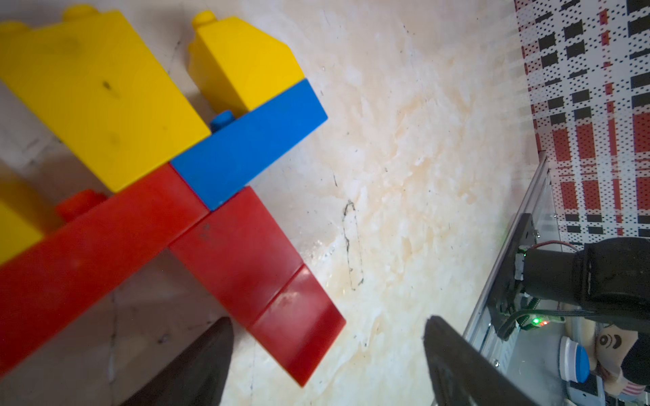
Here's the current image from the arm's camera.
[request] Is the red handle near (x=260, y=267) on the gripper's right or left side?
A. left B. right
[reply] A. left
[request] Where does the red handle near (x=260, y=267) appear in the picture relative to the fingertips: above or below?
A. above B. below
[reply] A. above
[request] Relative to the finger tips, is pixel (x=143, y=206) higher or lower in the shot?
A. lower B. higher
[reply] B. higher
